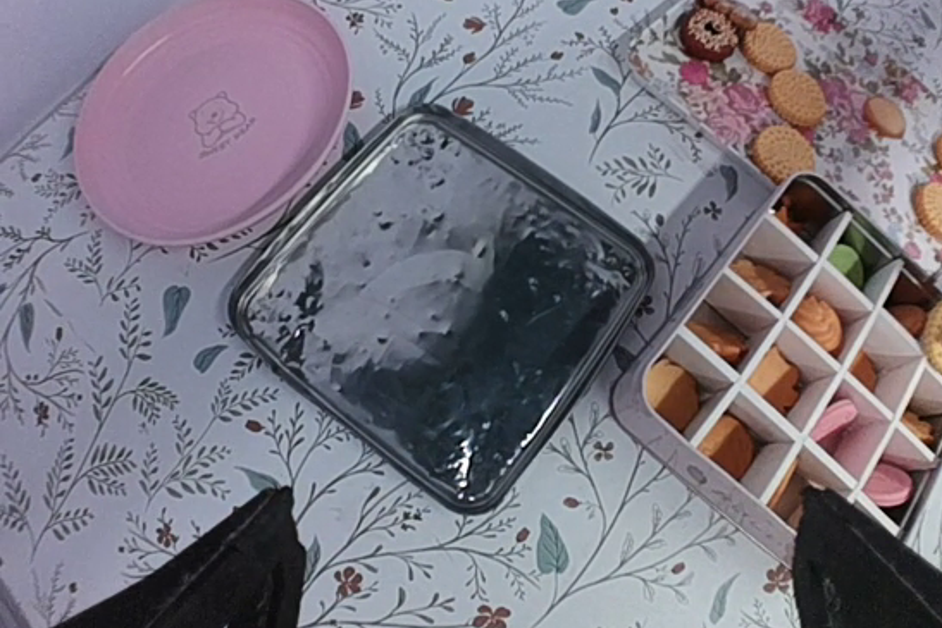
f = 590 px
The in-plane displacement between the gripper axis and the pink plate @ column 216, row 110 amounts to 8.7 in to the left and 0.5 in up.
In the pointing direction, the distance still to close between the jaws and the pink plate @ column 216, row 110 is 11.1 in.
